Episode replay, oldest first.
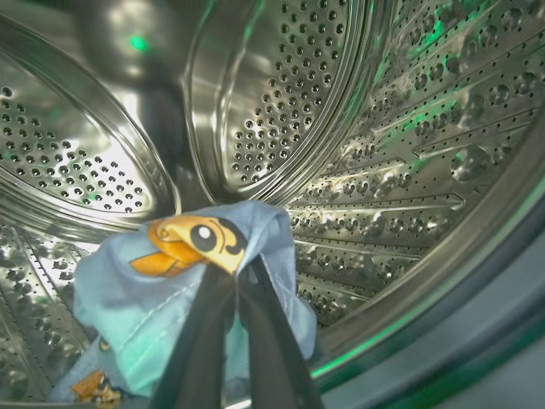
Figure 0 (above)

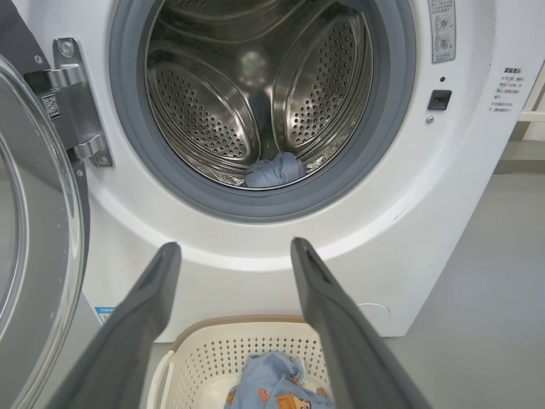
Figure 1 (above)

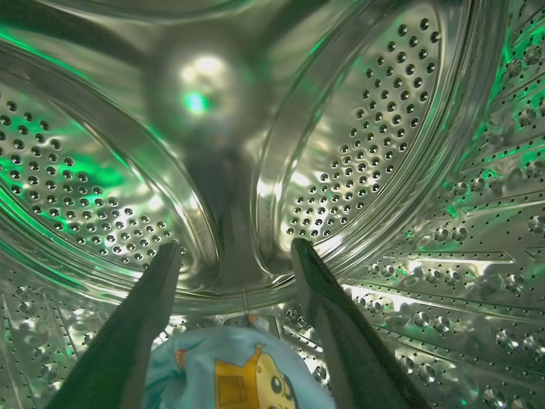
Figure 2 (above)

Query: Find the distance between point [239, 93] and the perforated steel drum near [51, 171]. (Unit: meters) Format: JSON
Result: {"estimate_m": 0.207}
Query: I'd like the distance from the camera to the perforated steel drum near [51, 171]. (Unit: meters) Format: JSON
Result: {"estimate_m": 0.261}
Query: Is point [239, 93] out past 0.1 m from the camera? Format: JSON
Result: {"estimate": true}
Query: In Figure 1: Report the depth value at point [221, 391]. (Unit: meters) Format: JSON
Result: {"estimate_m": 0.475}
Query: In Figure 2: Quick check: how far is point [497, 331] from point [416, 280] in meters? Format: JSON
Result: {"estimate_m": 0.079}
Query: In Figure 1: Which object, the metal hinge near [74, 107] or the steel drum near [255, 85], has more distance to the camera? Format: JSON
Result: {"estimate": "steel drum"}
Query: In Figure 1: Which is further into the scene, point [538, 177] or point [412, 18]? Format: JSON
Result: {"estimate": "point [538, 177]"}
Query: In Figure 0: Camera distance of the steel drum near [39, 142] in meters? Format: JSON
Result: {"estimate_m": 0.300}
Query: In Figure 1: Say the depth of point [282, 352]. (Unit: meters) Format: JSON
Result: {"estimate_m": 0.481}
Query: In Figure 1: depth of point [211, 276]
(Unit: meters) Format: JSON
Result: {"estimate_m": 0.429}
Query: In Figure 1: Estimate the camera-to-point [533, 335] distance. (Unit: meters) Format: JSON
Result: {"estimate_m": 0.607}
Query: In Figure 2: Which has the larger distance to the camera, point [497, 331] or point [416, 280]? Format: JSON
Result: {"estimate": "point [416, 280]"}
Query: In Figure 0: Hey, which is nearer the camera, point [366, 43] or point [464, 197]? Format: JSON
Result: {"estimate": "point [464, 197]"}
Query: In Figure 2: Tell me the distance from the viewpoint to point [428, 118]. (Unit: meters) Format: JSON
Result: {"estimate_m": 0.305}
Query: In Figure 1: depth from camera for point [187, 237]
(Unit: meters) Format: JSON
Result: {"estimate_m": 0.404}
